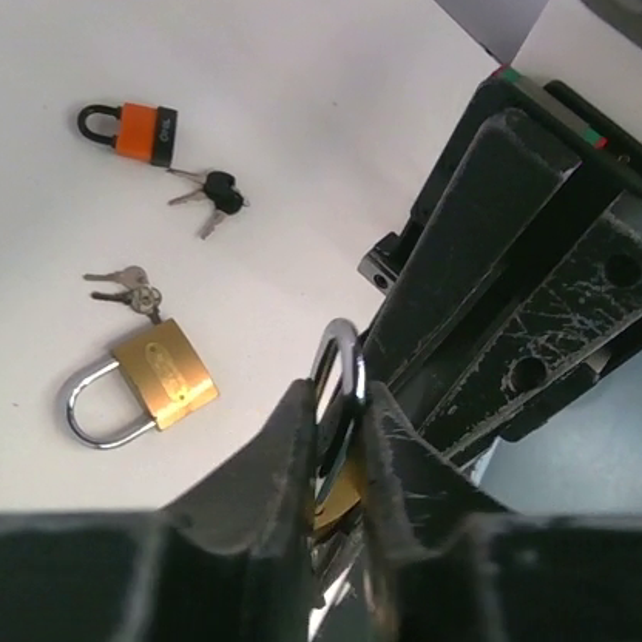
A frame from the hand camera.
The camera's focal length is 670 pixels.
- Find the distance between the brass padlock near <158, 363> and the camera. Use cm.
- Approximately 46.9 centimetres.
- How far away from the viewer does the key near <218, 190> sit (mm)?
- Approximately 534 millimetres.
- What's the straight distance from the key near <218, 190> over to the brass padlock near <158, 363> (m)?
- Approximately 0.152 metres.
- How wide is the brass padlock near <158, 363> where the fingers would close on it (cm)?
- Approximately 6.0 centimetres.
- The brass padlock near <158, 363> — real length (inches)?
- Approximately 3.8 inches.
